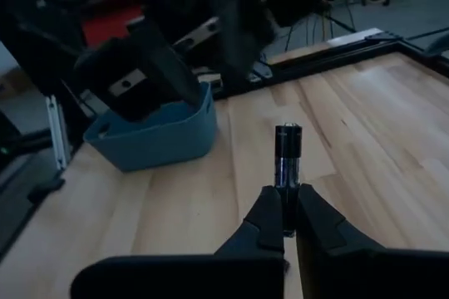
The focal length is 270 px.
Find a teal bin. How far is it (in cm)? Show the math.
Pixel: (171, 138)
Edges: (98, 150), (215, 115)
Span in the image = sqrt((215 - 98)^2 + (150 - 115)^2) = 122 px
Physical span: about 19.1 cm
Distance = focal length * physical span / span in the image = 270 * 19.1 / 122 = 42.3 cm
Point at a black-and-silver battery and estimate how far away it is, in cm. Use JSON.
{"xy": [288, 154], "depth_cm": 10.2}
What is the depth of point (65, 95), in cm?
55.3
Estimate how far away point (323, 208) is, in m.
0.08
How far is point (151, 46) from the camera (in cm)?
17.9
